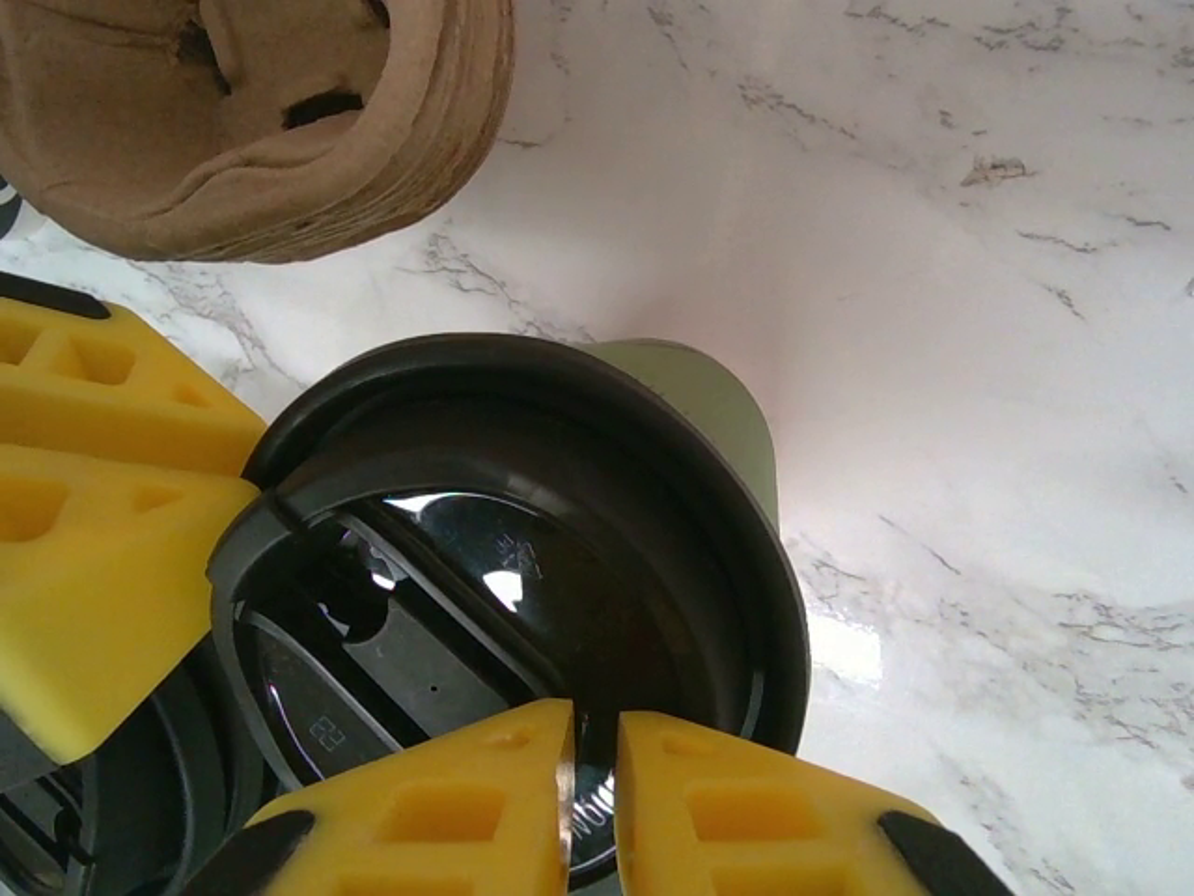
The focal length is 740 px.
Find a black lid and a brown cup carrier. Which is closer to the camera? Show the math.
Black lid: at (487, 531), depth ≈ 8.9 cm
Brown cup carrier: at (176, 129), depth ≈ 17.1 cm
Comparison: 8.9 < 17.1
Answer: black lid
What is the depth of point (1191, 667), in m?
0.181
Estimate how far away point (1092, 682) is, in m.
0.190
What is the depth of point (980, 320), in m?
0.175
